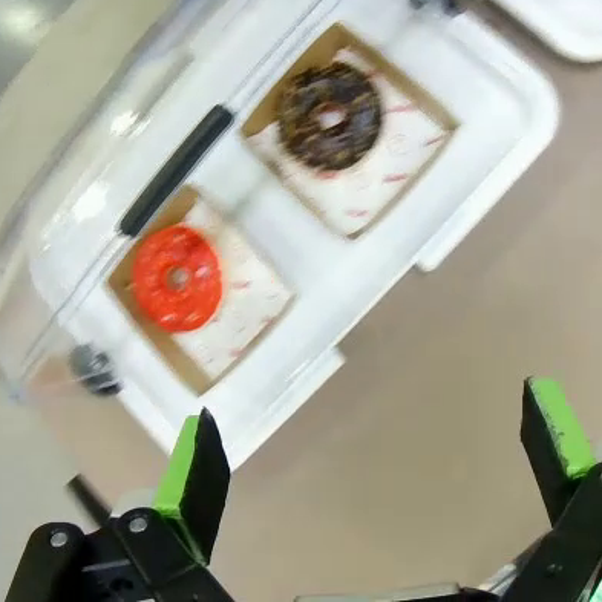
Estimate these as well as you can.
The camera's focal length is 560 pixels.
Give me the width of the chocolate donut located at x=328, y=104, please. In millimeters, please.
87

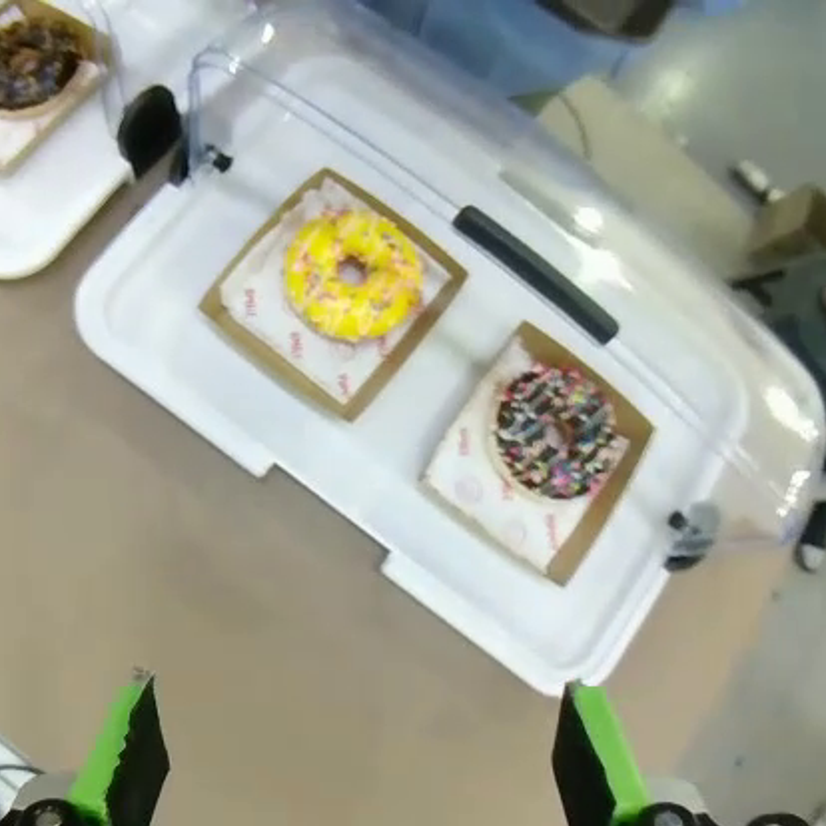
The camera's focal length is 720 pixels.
Give me the width of the yellow sprinkled donut, please. In millimeters, please.
93

